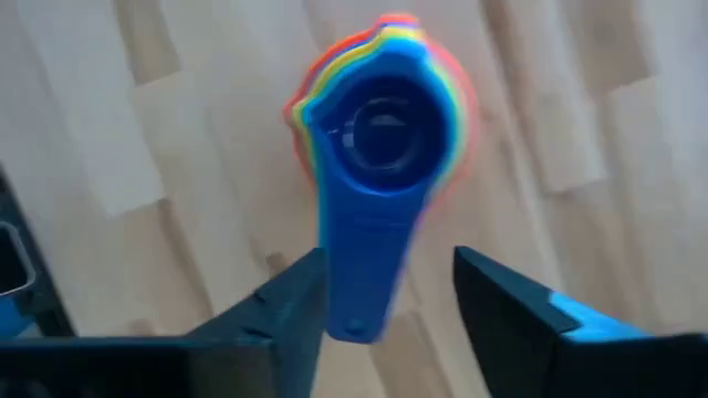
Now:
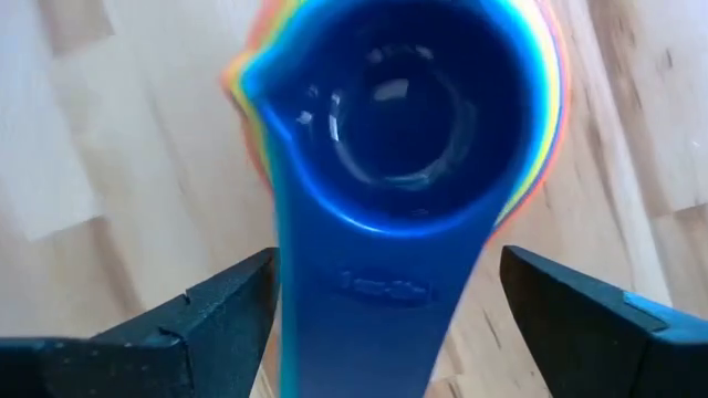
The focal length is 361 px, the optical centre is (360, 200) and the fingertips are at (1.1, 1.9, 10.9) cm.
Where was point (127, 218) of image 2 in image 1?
[187, 200]
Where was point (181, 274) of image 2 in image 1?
[226, 239]
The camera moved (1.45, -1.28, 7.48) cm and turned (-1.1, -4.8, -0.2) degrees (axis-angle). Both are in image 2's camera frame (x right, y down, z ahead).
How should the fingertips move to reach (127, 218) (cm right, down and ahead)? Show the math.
In image 1: (187, 200)
Lens distortion: small
With the camera's turn undone = (187, 200) rotated by (1.1, 4.8, 0.2) degrees = (223, 193)
Parallax in x = 223 - 127 = 96 px
Pixels from centre = 223 - 360 = -137 px
Depth = (focal length · move right - pixels from centre · move ahead) / parallax = (361 · 1.45 - (-137) · 7.48) / 96 = (523.45 - (-1024.76)) / 96 = 1548.21 / 96 = 16.1 cm
Right of the camera ≈ -10.6 cm
Down from the camera ≈ 0.8 cm
From the fingertips = (right, down, depth) - fingertips = (-10.6, 0.8, 16.1) - (1.1, 1.9, 10.9) = (-11.7, -1.1, 5.2) cm
Between the fingers? no
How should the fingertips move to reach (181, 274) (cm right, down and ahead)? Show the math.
In image 1: (226, 239)
Lens distortion: small
With the camera's turn undone = (226, 239) rotated by (1.1, 4.8, 0.2) degrees = (260, 231)
Parallax in x = 260 - 181 = 79 px
Pixels from centre = 260 - 360 = -100 px
Depth = (focal length · move right - pixels from centre · move ahead) / parallax = (361 · 1.45 - (-100) · 7.48) / 79 = (523.45 - (-748)) / 79 = 1271.45 / 79 = 16.1 cm
Right of the camera = (x - centre x) · depth / focal length = (181 - 360) · 16.1 / 361 = -8.0 cm
Down from the camera = (y - centre y) · depth / focal length = (274 - 200) · 16.1 / 361 = 3.3 cm
From the fingertips = (right, down, depth) - fingertips = (-8.0, 3.3, 16.1) - (1.1, 1.9, 10.9) = (-9.1, 1.4, 5.2) cm
Between the fingers? no
